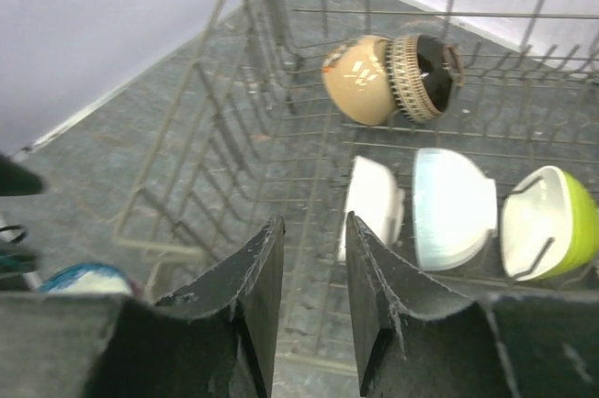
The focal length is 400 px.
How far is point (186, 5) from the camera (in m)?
0.752
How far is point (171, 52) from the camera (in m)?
0.704
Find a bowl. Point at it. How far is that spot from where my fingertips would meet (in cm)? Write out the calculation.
Where the fingertips would meet: at (314, 223), depth ≈ 15.0 cm
Bowl: at (454, 192), depth ≈ 33.6 cm
Ahead = object depth - fingertip depth = 33.6 - 15.0 = 18.6 cm
Right of the fingertips ≈ 11.6 cm
Down from the fingertips ≈ -0.6 cm
Distance = sqrt(ahead^2 + right^2 + down^2) = sqrt(18.6^2 + 11.6^2 + (-0.6)^2) = 21.9 cm
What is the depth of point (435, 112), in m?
0.461
